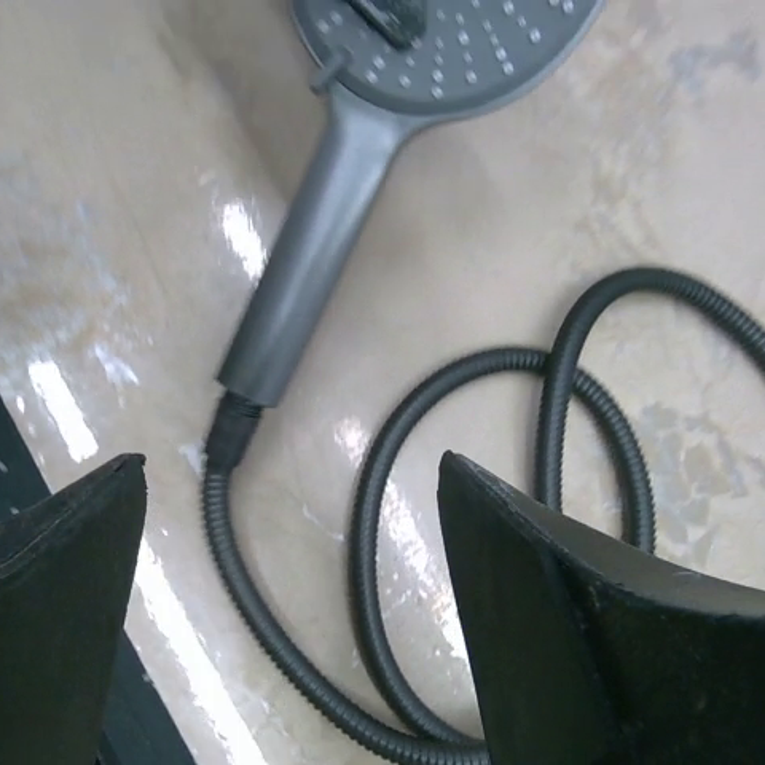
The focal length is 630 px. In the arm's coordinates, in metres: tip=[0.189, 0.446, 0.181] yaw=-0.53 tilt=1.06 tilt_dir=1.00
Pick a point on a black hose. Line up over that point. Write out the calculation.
Black hose: pixel (376, 472)
Where the gripper would land: (270, 487)
Offset right in the image ≈ 0.051 m
Offset up in the image ≈ 0.007 m
Image right, in the arm's axes = (cos(yaw), sin(yaw)) = (cos(-0.53), sin(-0.53)) = (0.863, -0.506)
Image up, in the arm's axes = (-sin(yaw), cos(yaw)) = (0.506, 0.863)
Move = offset right × image right + offset up × image up = 0.051 × (0.863, -0.506) + 0.007 × (0.506, 0.863) = (0.048, -0.020) m
Target = tip + move = (0.189, 0.446) + (0.048, -0.020) = (0.237, 0.426) m
Distance to move = √(0.048² + (-0.020)²) = 0.052 m
Already lined up (within 0.02 m)? 0.052 ≥ 0.02, so no
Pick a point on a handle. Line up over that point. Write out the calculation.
Handle: pixel (316, 257)
Where the gripper would land: (270, 487)
Offset right in the image ≈ 0.015 m
Offset up in the image ≈ 0.087 m
Image right, in the arm's axes = (cos(yaw), sin(yaw)) = (cos(-0.53), sin(-0.53)) = (0.863, -0.506)
Image up, in the arm's axes = (-sin(yaw), cos(yaw)) = (0.506, 0.863)
Move = offset right × image right + offset up × image up = 0.015 × (0.863, -0.506) + 0.087 × (0.506, 0.863) = (0.057, 0.067) m
Target = tip + move = (0.189, 0.446) + (0.057, 0.067) = (0.246, 0.513) m
Distance to move = √(0.057² + 0.067²) = 0.088 m
Already lined up (within 0.02 m)? 0.088 ≥ 0.02, so no
